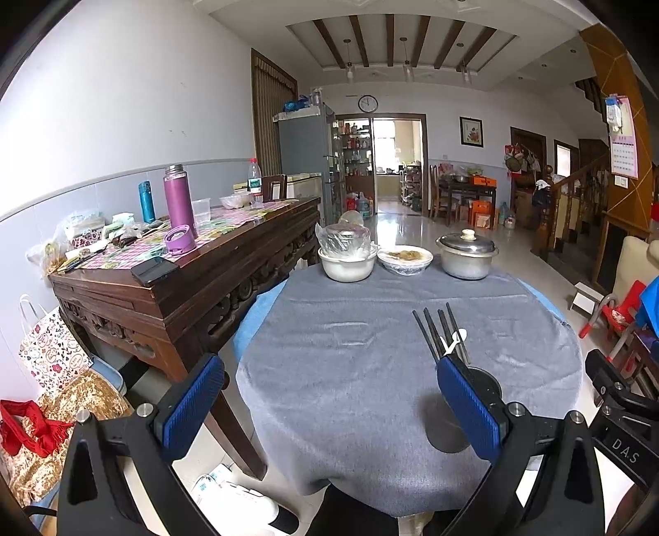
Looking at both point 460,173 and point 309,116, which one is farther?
point 460,173

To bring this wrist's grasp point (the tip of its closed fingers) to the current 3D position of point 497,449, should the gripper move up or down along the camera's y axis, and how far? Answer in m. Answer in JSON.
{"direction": "down", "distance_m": 0.019}

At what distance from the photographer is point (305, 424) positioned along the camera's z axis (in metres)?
0.334

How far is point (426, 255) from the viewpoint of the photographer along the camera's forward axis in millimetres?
849

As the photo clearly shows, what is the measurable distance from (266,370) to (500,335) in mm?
502

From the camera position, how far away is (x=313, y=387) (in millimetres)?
400

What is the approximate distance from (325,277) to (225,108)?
2.089m

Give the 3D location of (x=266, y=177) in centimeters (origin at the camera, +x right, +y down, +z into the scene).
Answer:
(-42.4, -71.9, 158.6)

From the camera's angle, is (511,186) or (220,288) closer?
(220,288)

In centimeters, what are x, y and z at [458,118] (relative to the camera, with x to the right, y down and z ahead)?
(244.2, -310.0, 355.1)

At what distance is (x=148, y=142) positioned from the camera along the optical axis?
1.090 metres

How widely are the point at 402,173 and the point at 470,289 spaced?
4.654 meters

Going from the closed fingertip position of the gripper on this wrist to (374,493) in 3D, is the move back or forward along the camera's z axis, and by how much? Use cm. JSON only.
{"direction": "forward", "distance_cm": 11.2}

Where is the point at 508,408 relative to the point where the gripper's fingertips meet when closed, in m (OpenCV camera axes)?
(0.064, 0.010, -0.065)

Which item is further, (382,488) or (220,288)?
(220,288)

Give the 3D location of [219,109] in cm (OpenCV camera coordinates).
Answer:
(-96.9, -154.6, 169.9)

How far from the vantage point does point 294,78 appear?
3.140m

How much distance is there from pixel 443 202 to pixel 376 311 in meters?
4.384

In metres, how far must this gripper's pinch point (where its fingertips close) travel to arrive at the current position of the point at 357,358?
0.350

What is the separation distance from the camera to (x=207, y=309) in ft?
1.543

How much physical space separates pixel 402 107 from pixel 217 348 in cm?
497.9

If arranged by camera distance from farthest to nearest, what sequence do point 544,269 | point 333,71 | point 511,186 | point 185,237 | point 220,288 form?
point 511,186 → point 333,71 → point 544,269 → point 220,288 → point 185,237

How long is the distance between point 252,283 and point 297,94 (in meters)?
4.145

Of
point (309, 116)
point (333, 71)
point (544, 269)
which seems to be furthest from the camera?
point (333, 71)

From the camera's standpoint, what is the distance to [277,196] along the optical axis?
5.137 feet

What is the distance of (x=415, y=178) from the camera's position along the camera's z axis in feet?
14.946

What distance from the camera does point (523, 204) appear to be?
3.581m
